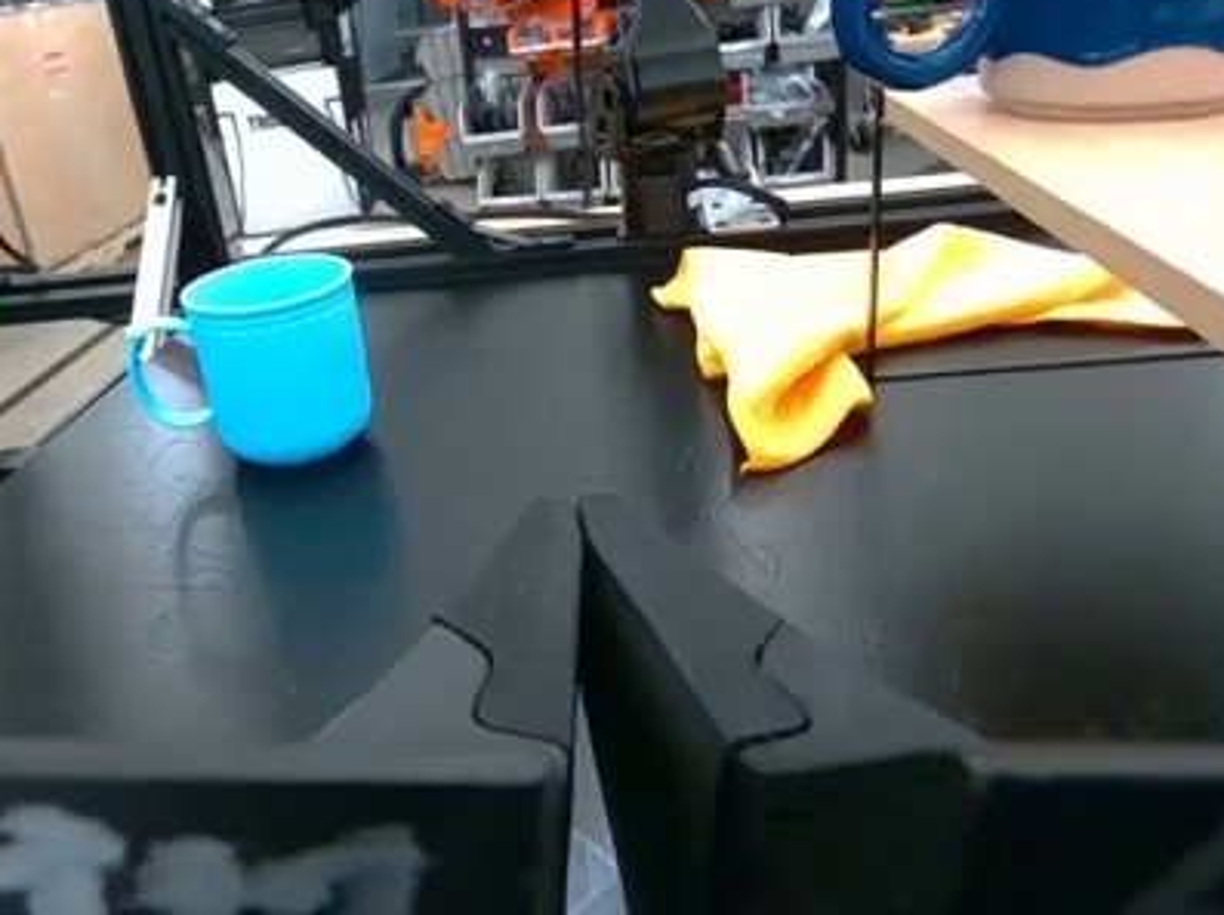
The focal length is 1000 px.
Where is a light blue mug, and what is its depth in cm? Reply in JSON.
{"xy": [272, 331], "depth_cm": 48.0}
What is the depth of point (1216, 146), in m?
0.300
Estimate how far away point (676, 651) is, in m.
0.068
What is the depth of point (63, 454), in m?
0.575
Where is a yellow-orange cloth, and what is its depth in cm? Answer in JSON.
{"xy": [772, 303], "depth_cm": 56.1}
